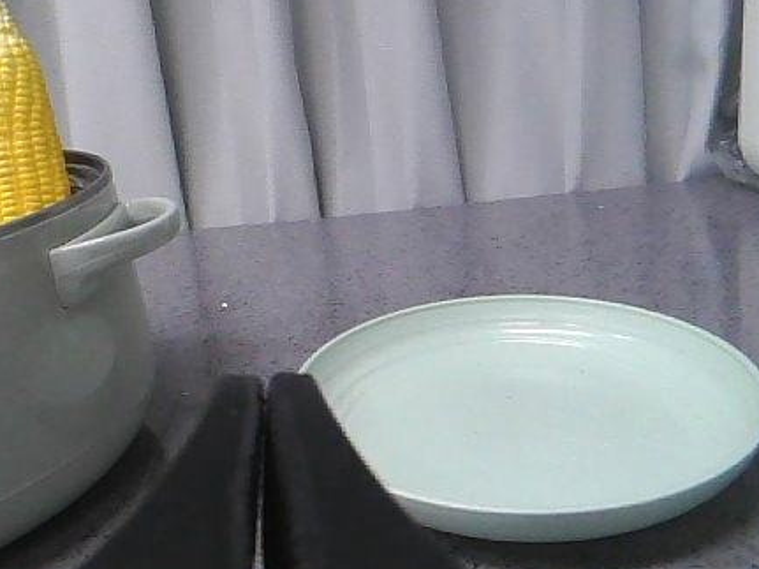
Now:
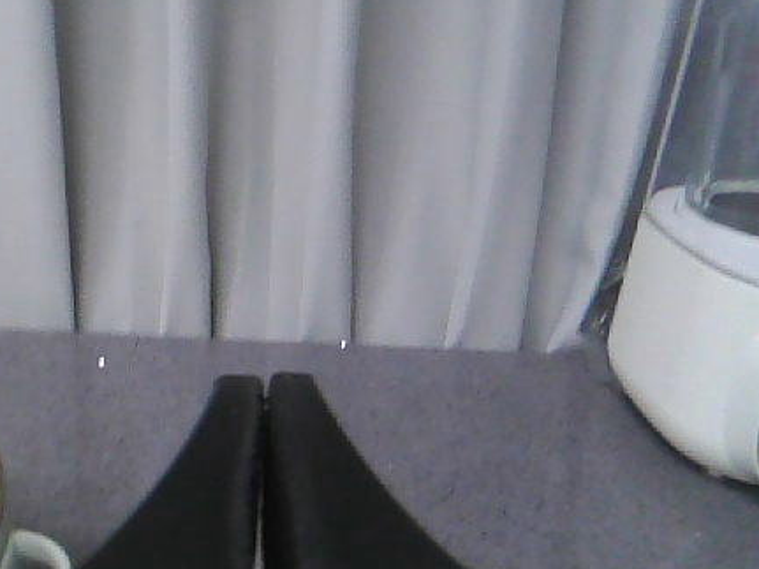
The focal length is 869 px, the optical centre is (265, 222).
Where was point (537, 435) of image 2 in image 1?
[677, 230]
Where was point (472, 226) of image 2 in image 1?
[570, 53]
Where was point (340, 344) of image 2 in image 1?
[455, 204]
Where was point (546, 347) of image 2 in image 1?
[676, 177]
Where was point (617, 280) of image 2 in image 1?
[737, 81]
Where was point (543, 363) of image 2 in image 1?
[675, 188]
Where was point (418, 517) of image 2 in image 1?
[552, 289]
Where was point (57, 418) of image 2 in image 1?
[176, 277]
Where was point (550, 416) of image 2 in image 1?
[688, 217]
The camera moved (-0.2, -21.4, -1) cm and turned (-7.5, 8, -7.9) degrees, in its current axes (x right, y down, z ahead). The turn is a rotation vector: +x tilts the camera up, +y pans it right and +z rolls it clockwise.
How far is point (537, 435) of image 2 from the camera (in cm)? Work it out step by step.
Match in image 1: (677, 230)
Lens distortion: small
Without the rotation = (677, 230) rotated by (7.5, -8, 7.9) degrees = (541, 164)
Parallax in y = 164 - 435 = -271 px
Pixels from centre = 164 - 222 = -58 px
Depth = (focal length * move down - pixels from centre * move ahead) / parallax = (869 * (-21.4) - (-58) * (-1)) / (-271) = (-18596.6 - 58) / (-271) = -18654.6 / (-271) = 68.8 cm
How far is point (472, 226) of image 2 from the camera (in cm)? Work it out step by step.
Match in image 1: (570, 53)
Lens distortion: small
Without the rotation = (570, 53) rotated by (7.5, -8, 7.9) degrees = (474, -24)
Parallax in y = -24 - 226 = -250 px
Pixels from centre = -24 - 222 = -246 px
Depth = (focal length * move down - pixels from centre * move ahead) / parallax = (869 * (-21.4) - (-246) * (-1)) / (-250) = (-18596.6 - 246) / (-250) = -18842.6 / (-250) = 75.4 cm
